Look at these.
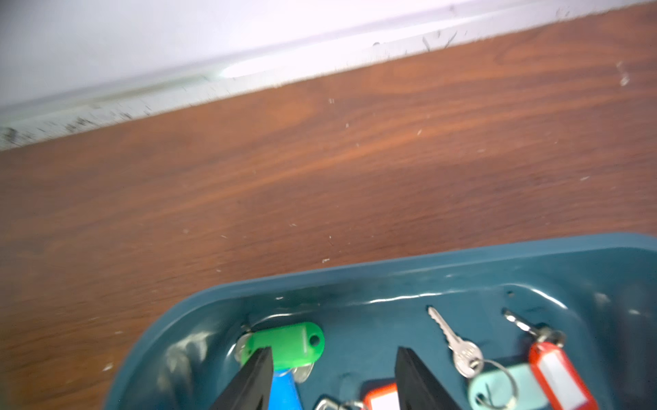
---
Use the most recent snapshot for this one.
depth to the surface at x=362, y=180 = 168 mm
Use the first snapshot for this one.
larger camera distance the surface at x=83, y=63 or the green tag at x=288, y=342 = the surface at x=83, y=63
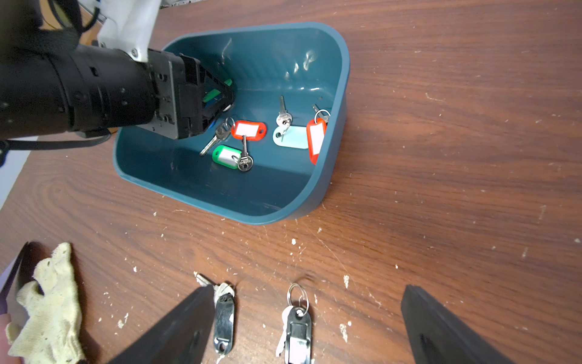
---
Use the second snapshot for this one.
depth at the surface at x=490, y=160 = 166 mm
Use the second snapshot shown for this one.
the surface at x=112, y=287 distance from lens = 268 mm
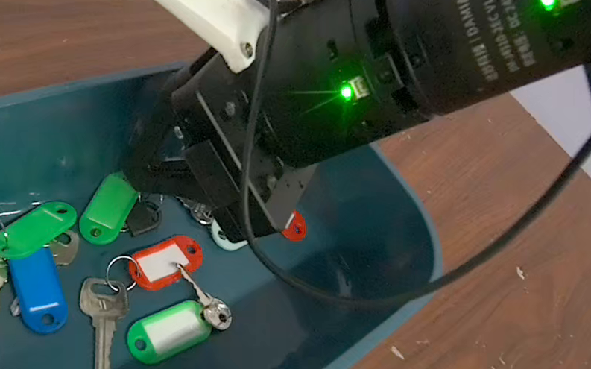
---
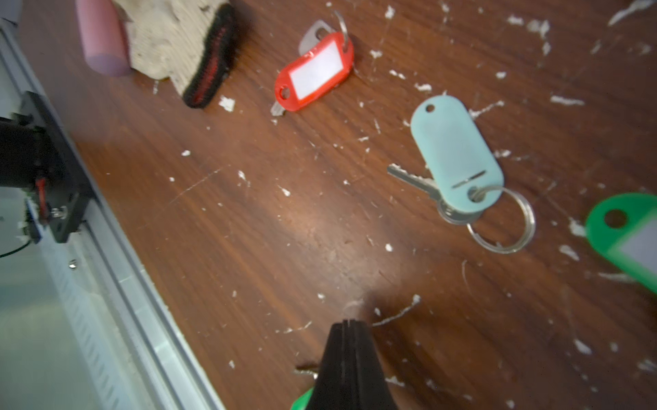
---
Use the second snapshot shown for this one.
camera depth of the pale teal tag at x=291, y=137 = 232 mm
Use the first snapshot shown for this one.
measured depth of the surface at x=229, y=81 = 195 mm
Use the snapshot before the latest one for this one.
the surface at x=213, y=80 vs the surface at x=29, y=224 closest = the surface at x=213, y=80
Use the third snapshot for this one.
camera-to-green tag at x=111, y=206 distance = 263 mm
